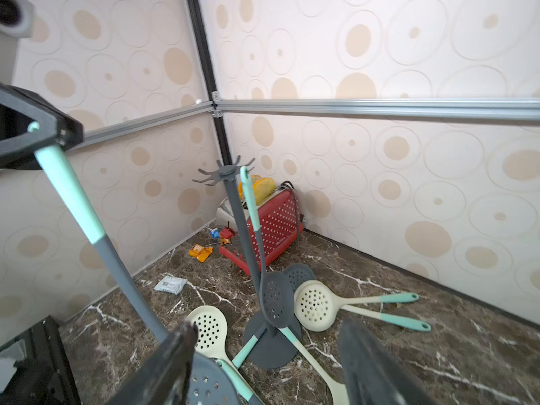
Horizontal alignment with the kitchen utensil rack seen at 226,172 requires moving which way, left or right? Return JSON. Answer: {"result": "left"}
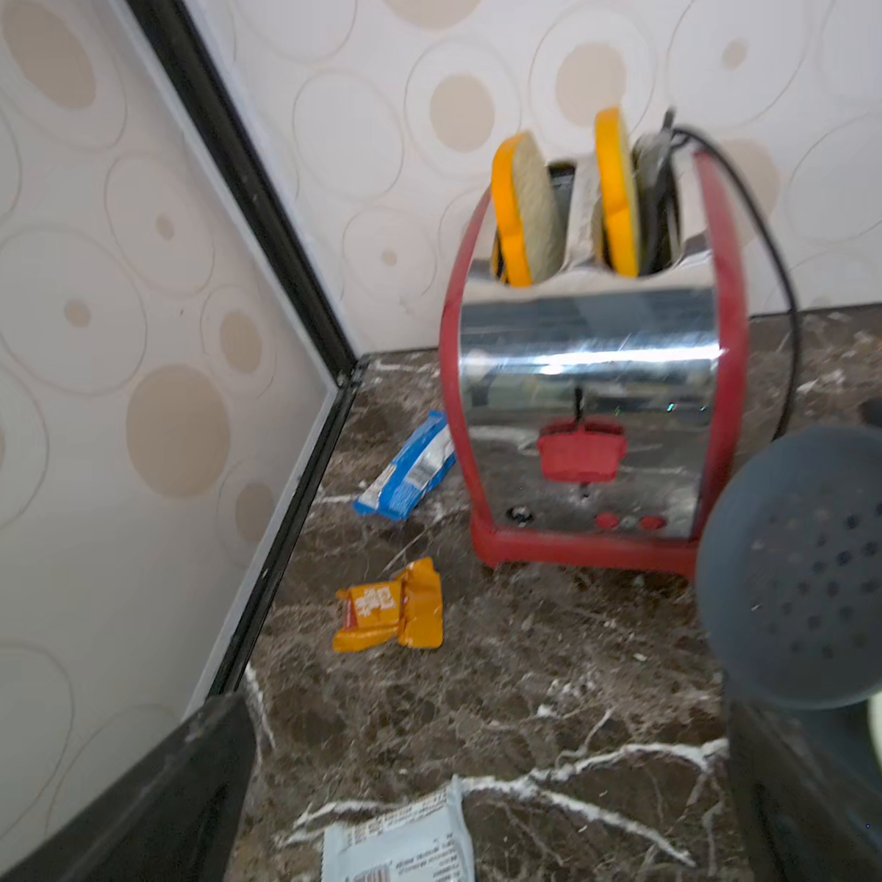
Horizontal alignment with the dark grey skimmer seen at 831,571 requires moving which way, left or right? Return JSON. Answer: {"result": "right"}
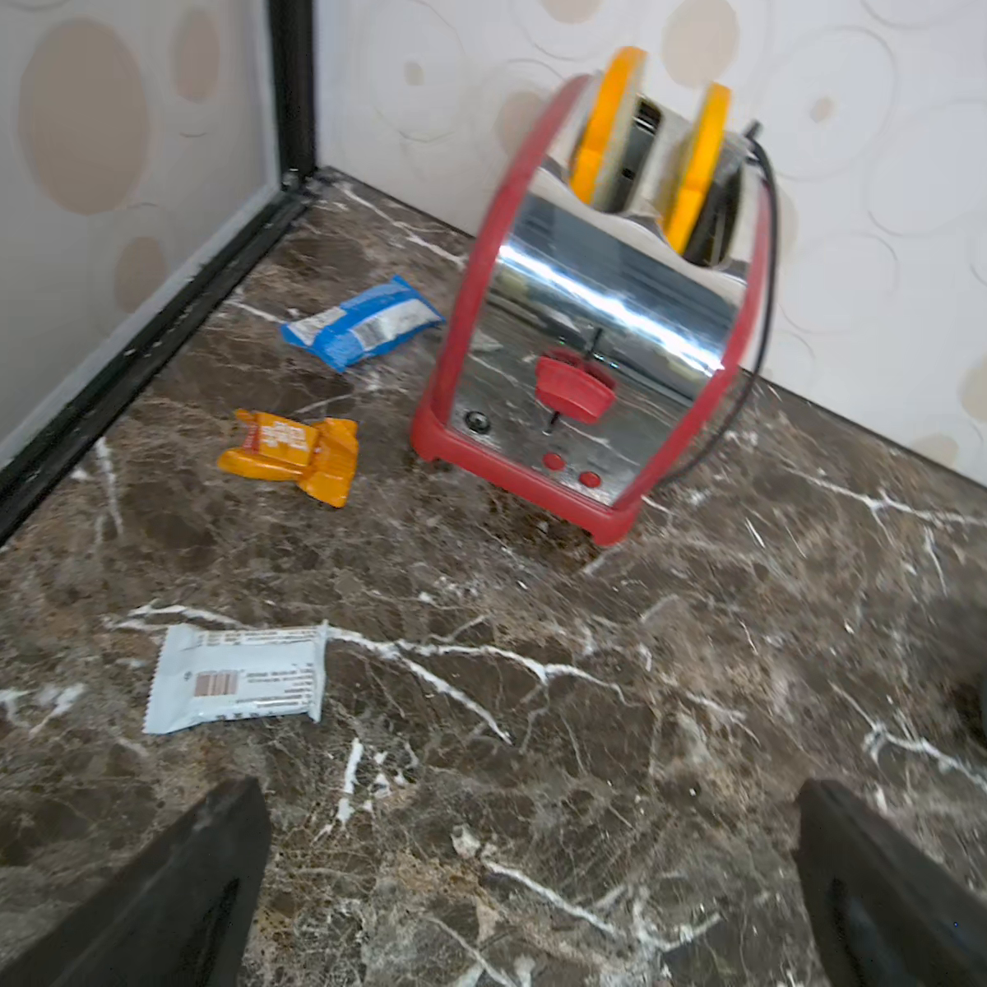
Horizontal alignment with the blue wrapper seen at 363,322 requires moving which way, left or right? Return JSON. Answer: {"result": "left"}
